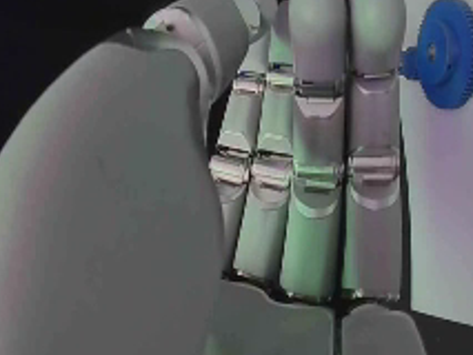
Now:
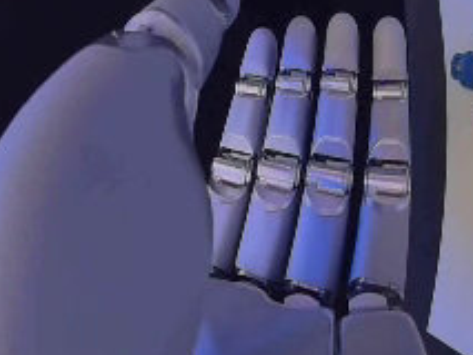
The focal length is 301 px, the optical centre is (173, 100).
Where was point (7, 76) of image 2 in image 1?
out of view
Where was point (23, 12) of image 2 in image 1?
out of view
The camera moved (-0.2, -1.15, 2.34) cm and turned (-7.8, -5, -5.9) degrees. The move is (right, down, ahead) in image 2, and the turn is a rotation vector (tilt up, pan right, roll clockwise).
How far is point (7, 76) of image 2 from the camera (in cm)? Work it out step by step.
Match in image 1: out of view, so can't triangulate
Estimated depth ~ 84.3 cm
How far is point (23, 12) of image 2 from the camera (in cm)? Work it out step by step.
Match in image 1: out of view, so can't triangulate
Estimated depth ~ 86.3 cm
